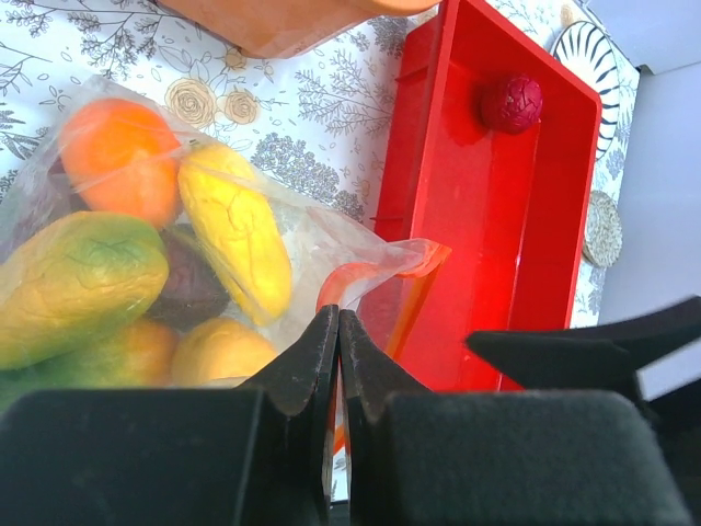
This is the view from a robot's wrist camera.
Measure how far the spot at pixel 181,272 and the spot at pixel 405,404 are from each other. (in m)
0.256 metres
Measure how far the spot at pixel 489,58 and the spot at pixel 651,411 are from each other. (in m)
0.391 metres
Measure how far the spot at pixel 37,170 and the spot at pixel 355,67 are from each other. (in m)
0.287 metres
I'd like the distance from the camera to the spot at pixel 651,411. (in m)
0.219 metres
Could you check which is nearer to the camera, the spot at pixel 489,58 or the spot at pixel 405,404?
The spot at pixel 405,404
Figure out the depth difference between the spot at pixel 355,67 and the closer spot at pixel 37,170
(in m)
0.159 metres
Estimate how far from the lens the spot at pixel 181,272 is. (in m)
0.266 metres
